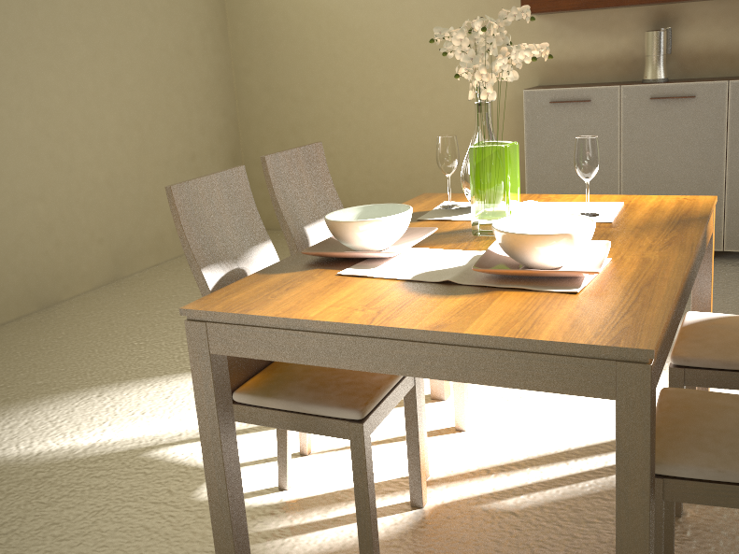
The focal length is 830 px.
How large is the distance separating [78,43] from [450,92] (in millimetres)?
2375

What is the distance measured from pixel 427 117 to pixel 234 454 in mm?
4114

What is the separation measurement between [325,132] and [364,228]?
413cm

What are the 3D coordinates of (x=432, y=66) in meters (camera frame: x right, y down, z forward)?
(0.42, -1.43, 5.58)

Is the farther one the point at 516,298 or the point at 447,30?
the point at 447,30

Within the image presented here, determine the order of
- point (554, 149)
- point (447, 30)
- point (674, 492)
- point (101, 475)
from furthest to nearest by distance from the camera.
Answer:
1. point (554, 149)
2. point (101, 475)
3. point (447, 30)
4. point (674, 492)

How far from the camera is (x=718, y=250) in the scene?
4763 mm

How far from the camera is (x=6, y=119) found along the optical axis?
14.7 feet

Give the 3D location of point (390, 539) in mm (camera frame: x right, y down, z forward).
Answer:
(60, 724, 2302)

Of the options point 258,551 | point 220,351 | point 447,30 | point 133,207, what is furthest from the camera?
point 133,207

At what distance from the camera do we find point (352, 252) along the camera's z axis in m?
2.06

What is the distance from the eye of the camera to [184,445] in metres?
2.96

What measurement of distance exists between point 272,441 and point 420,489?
712mm

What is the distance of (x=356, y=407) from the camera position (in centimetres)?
202

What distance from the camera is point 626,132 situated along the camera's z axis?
4.81 m

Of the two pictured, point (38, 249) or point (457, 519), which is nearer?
point (457, 519)

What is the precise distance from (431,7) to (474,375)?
173 inches

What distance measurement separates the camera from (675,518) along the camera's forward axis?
230cm

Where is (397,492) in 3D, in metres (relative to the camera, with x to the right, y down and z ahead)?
(0.09, 0.66, 2.54)

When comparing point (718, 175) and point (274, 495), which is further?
point (718, 175)

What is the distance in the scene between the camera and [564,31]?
514 cm

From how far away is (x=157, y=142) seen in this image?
5.58 metres

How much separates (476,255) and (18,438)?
2.01 metres
